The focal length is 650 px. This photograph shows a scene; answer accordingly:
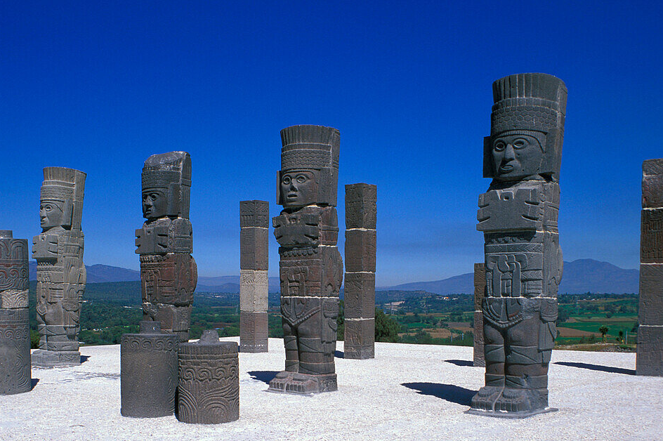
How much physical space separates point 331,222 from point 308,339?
1825 mm

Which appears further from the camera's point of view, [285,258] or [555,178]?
[285,258]

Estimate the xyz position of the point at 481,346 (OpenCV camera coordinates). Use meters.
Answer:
(3.20, 2.69, 14.01)

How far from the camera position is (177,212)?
1160cm

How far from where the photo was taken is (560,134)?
28.0 feet

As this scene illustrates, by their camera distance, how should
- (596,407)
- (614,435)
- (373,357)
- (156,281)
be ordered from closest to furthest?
(614,435) < (596,407) < (156,281) < (373,357)

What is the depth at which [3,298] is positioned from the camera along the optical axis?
1019 cm

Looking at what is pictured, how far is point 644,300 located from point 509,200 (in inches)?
237

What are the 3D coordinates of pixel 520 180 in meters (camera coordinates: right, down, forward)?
(2.43, -0.51, 8.44)

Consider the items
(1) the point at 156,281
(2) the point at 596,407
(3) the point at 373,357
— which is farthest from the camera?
(3) the point at 373,357

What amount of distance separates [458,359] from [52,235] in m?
9.54

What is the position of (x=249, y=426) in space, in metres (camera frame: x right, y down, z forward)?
(-0.93, 2.35, 7.44)

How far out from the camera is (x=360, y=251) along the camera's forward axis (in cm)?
1521

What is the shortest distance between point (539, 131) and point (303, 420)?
4594mm

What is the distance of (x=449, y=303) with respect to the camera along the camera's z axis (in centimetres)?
7799

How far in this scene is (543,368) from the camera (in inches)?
329

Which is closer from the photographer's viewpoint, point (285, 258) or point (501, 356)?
point (501, 356)

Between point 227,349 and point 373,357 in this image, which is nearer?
point 227,349

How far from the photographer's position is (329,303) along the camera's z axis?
10032 mm

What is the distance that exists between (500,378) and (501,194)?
2.39m

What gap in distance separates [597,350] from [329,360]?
11.3 metres

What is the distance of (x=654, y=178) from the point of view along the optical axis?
12503 mm

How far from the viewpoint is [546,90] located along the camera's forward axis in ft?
27.0
